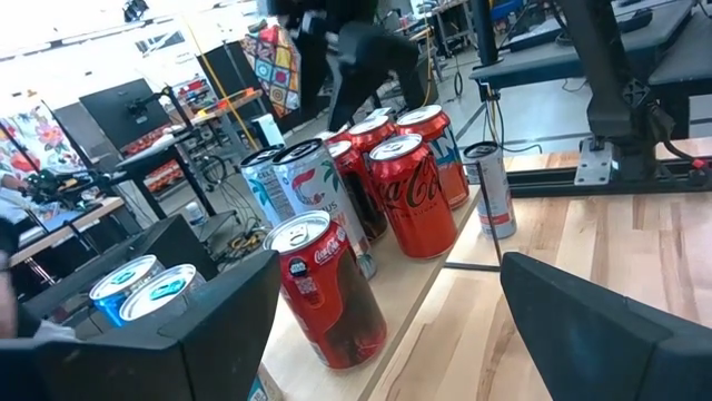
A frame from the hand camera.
1. Facing the camera, which way do I nudge the red Coca-Cola can located at (404,170) so it gets nearer the blue can located at (109,293), my right or left?
right
2. Shifting the gripper to the camera's right: is that moving closer to the blue can located at (109,293)?
no
